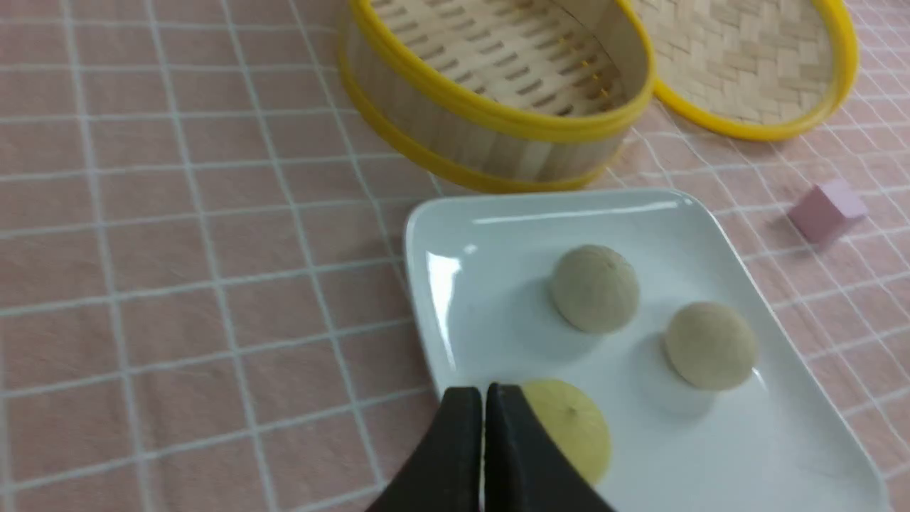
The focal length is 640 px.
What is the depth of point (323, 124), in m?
0.420
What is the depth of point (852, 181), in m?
0.583
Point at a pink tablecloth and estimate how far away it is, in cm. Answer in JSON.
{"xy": [177, 249], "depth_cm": 34.0}
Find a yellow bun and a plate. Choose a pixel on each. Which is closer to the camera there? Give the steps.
Yellow bun: pixel (573, 427), depth ≈ 29.3 cm
Plate: pixel (441, 234), depth ≈ 37.6 cm
Depths: 29.3 < 37.6
Closer to the camera: yellow bun
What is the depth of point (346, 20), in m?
0.407
